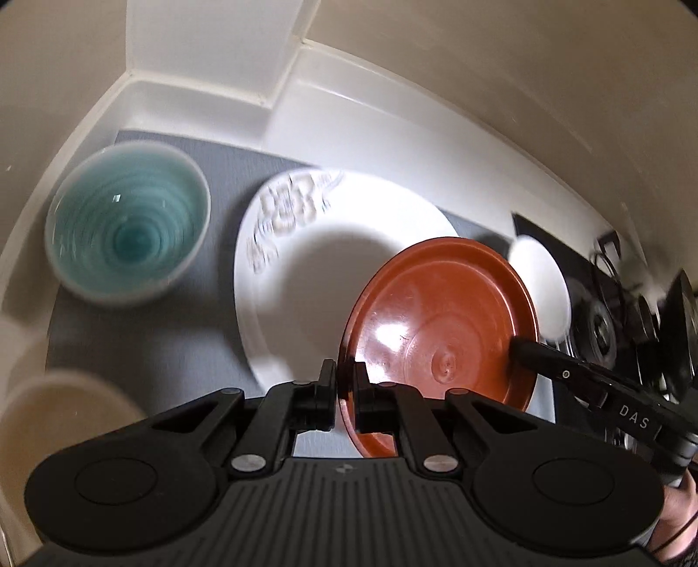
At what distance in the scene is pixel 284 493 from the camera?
0.05 m

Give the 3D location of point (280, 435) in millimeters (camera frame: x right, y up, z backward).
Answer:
(-15, -34, -71)

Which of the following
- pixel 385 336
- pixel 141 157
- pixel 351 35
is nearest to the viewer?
pixel 385 336

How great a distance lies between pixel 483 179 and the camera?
0.42 meters

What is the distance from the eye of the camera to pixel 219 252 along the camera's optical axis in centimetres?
22.6

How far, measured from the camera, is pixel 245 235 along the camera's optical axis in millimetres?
215

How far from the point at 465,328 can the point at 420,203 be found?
0.15m

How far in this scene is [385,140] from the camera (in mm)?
357

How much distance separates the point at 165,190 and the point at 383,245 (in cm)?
18.6

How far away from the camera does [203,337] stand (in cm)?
20.3

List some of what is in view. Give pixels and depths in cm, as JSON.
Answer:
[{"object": "white plate", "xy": [306, 279], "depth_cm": 24.2}, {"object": "red plate", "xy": [441, 322], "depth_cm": 17.4}, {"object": "grey mat", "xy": [183, 345], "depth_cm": 19.5}]

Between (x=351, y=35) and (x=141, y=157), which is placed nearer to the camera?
(x=141, y=157)

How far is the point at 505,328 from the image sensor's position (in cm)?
18.7

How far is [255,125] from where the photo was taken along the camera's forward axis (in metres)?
0.26

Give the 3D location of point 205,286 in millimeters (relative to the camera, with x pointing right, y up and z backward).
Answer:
(-99, 4, -214)

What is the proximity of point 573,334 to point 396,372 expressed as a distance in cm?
36.6

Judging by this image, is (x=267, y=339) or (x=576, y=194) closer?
(x=267, y=339)

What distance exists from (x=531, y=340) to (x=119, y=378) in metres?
0.27
